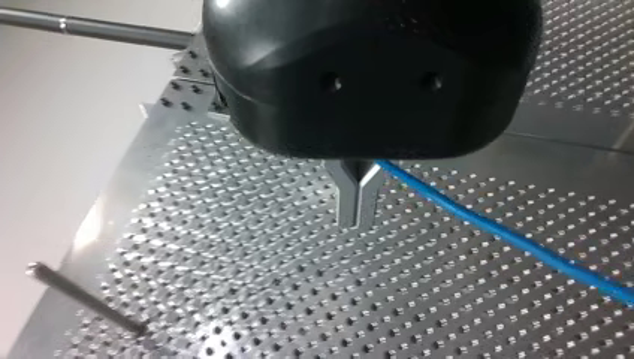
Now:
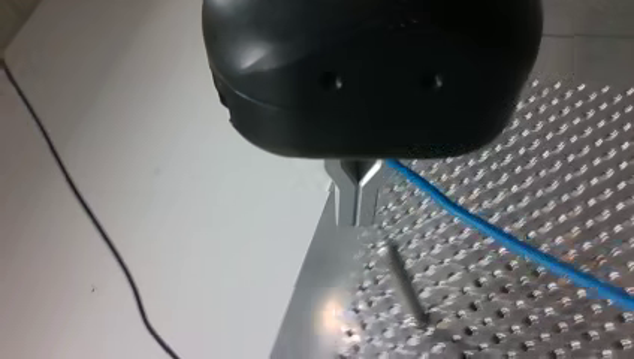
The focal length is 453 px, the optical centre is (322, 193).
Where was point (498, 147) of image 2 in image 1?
[230, 188]
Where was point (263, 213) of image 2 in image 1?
[25, 238]
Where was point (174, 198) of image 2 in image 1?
out of view
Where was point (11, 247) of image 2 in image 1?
out of view
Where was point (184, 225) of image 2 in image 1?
out of view
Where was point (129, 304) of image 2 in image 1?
out of view
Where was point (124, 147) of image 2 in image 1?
out of view
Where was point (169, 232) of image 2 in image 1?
out of view
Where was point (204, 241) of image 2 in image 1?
out of view
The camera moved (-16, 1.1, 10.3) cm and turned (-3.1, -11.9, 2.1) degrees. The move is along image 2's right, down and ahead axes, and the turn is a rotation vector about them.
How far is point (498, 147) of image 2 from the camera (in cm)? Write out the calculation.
In image 1: (230, 188)
Lens distortion: small
With the camera's turn undone = (230, 188) rotated by (3.1, 11.9, -2.1) degrees = (325, 165)
Shift in x = 325 − 498 = -173 px
Pixels from centre = 325 − 322 = 3 px
Depth = (focal length × move right − pixels from centre × move ahead) ÷ shift = (453 × (-16) − 3 × 10.3) ÷ (-173) = (-7248 − 30.9) ÷ (-173) = -7278.9 ÷ (-173) = 42.1 cm
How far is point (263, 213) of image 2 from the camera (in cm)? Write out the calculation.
In image 1: (25, 238)
Lens distortion: small
With the camera's turn undone = (25, 238) rotated by (3.1, 11.9, -2.1) degrees = (147, 218)
Shift in x = 147 − 263 = -116 px
Pixels from centre = 147 − 322 = -175 px
Depth = (focal length × move right − pixels from centre × move ahead) ÷ shift = (453 × (-16) − (-175) × 10.3) ÷ (-116) = (-7248 − (-1802.5)) ÷ (-116) = -5445.5 ÷ (-116) = 46.9 cm
